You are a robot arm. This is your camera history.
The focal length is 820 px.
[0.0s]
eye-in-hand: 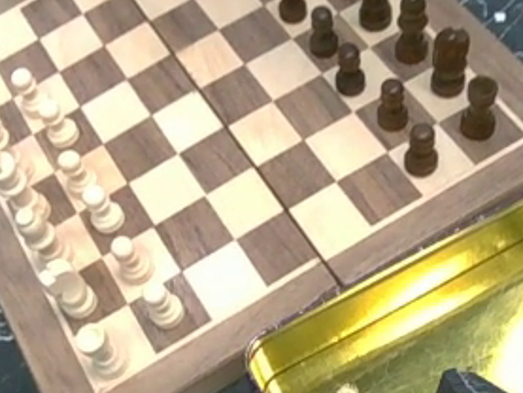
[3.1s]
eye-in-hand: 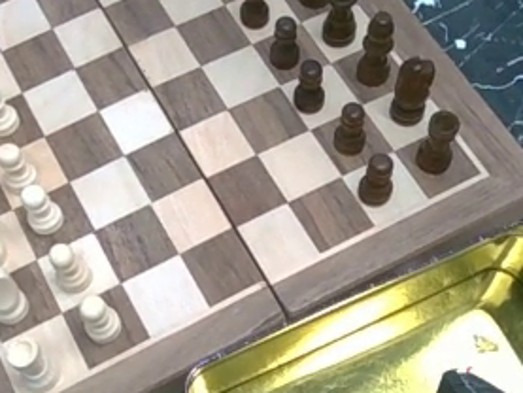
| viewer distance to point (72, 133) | 0.41m |
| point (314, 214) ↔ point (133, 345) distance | 0.10m |
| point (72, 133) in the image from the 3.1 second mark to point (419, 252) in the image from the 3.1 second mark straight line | 0.18m |
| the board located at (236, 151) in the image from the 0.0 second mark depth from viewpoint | 0.42m |
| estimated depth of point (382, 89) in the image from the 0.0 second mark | 0.40m |
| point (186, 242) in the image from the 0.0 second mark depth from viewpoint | 0.40m |
